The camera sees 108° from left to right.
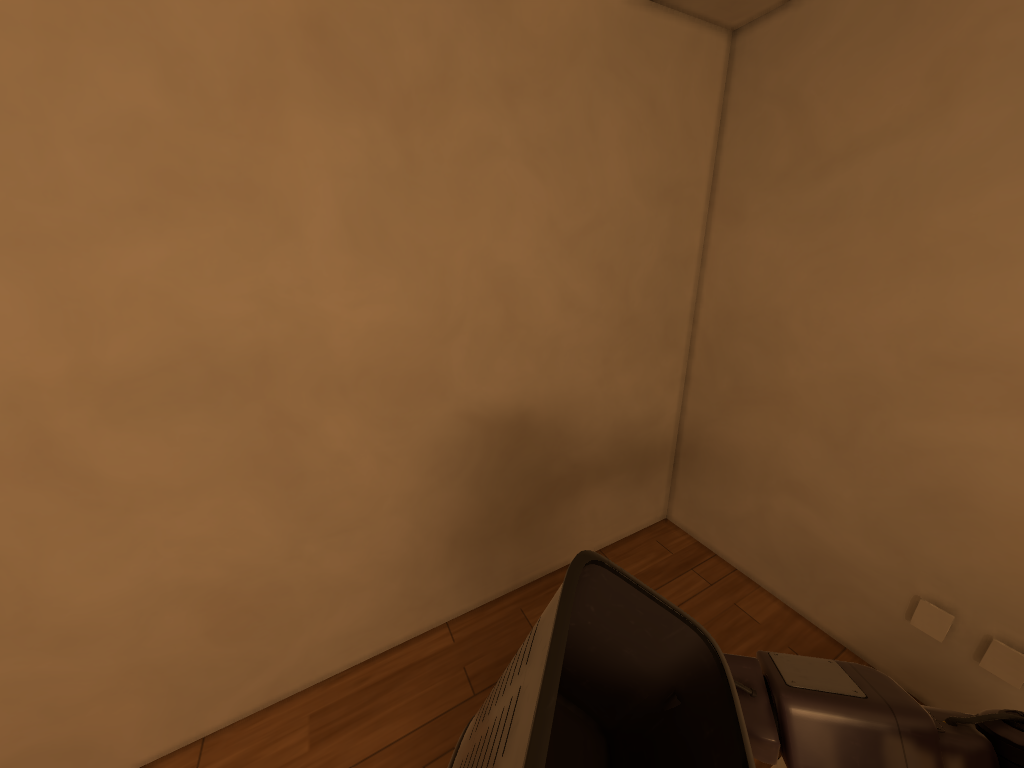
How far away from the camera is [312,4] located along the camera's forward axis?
1016 millimetres

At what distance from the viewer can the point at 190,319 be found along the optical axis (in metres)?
1.09

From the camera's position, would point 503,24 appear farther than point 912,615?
No

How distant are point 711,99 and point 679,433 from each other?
176.8cm

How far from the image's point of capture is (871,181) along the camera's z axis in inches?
54.00

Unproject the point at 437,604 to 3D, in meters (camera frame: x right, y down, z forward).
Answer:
(-0.370, 1.095, 1.839)

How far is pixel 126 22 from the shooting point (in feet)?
2.88

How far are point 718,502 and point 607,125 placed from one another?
2.06 metres

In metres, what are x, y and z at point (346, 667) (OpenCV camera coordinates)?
(-0.756, 1.295, 1.692)

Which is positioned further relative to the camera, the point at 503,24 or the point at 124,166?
the point at 503,24

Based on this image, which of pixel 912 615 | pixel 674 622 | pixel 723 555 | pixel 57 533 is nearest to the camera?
pixel 674 622

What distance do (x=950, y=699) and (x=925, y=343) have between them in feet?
4.56

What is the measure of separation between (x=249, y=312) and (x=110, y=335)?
329 millimetres

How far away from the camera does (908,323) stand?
53.23 inches

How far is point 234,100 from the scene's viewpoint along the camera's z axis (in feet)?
3.28

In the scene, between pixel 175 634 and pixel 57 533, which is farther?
pixel 175 634

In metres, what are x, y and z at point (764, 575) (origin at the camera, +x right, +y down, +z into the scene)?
(1.377, 1.044, 2.020)

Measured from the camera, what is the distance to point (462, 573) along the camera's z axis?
1857mm

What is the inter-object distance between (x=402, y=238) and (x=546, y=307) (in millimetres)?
662

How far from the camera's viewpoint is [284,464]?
1.32 metres

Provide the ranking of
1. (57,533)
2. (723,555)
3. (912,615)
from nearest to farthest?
(57,533)
(912,615)
(723,555)

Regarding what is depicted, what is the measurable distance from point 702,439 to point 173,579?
8.212ft

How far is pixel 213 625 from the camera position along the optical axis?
136.4 cm
